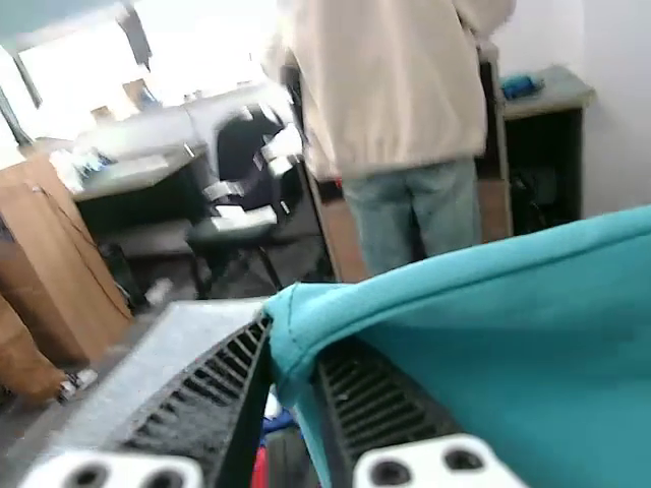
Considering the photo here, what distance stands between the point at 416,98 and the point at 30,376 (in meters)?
1.829

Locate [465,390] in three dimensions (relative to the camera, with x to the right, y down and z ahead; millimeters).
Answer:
(38, 39, 124)

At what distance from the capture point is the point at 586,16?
141.2cm

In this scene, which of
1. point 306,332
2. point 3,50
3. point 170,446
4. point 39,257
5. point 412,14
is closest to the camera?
point 170,446

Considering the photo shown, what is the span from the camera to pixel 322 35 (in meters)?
0.918

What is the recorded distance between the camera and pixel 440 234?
1.114 metres

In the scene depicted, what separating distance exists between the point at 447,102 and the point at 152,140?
214.7 centimetres

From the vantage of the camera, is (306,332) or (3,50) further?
(3,50)

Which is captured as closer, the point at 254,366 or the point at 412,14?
the point at 254,366

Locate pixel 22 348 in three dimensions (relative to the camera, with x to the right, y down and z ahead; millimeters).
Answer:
(-1187, 401, 1812)

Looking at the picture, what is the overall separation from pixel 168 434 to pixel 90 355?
2258mm

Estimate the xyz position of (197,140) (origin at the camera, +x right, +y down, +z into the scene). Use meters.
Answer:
(-0.724, -0.604, 2.631)

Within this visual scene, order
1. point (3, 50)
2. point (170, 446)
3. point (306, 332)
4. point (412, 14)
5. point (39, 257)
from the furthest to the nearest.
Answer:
1. point (3, 50)
2. point (39, 257)
3. point (412, 14)
4. point (306, 332)
5. point (170, 446)

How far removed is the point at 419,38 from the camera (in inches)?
34.75

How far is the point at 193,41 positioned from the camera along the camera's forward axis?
244.8 cm

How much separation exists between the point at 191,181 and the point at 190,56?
67.1 cm

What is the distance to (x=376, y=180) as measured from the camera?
1092 millimetres

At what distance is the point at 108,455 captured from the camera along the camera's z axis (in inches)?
2.87

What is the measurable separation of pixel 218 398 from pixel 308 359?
0.084ft

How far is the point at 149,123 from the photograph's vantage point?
2619 mm

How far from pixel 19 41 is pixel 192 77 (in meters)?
1.087

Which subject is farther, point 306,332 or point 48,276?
point 48,276

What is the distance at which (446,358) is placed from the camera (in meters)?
0.124
